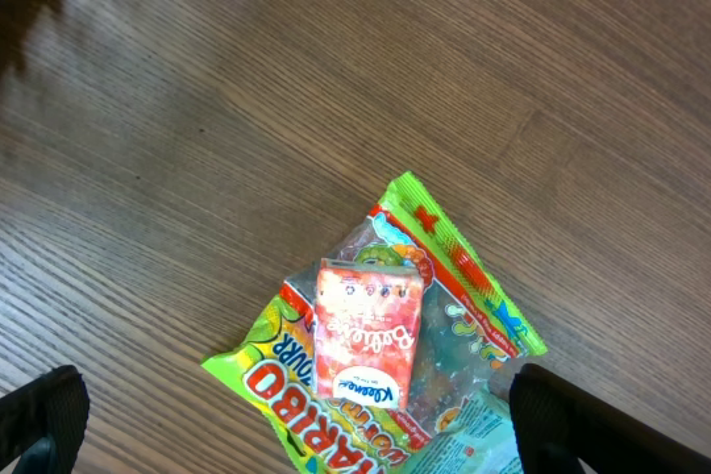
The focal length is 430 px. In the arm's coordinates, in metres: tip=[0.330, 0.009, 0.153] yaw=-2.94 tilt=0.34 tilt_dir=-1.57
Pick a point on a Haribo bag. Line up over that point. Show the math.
Haribo bag: pixel (340, 435)
Spot straight below the gripper: (280, 258)
Offset right in the image ≈ 0.035 m
Offset up in the image ≈ -0.099 m
Image right, in the arm's axes = (cos(yaw), sin(yaw)) = (cos(-2.94), sin(-2.94)) = (-0.980, -0.200)
Image up, in the arm's axes = (-sin(yaw), cos(yaw)) = (0.200, -0.980)
Move = offset right × image right + offset up × image up = 0.035 × (-0.980, -0.200) + (-0.099) × (0.200, -0.980) = (-0.054, 0.090) m
New position = tip + move = (0.330, 0.009) + (-0.054, 0.090) = (0.276, 0.099) m
Distance to move = √((-0.054)² + 0.090²) = 0.105 m
Lined up before moving (within 0.02 m)? 0.105 ≥ 0.02, so no
